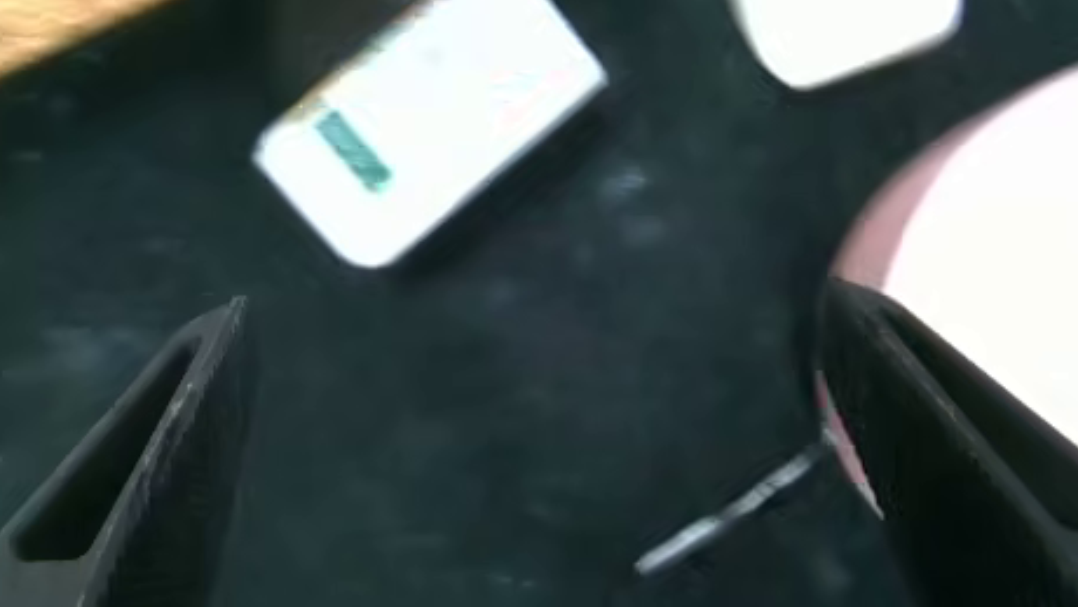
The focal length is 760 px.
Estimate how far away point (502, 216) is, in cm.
23.3
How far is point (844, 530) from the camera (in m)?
0.258
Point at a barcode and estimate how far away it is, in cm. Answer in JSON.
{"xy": [355, 151], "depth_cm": 18.8}
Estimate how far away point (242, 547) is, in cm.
23.2
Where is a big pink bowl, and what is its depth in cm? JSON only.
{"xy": [1076, 273], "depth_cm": 19.0}
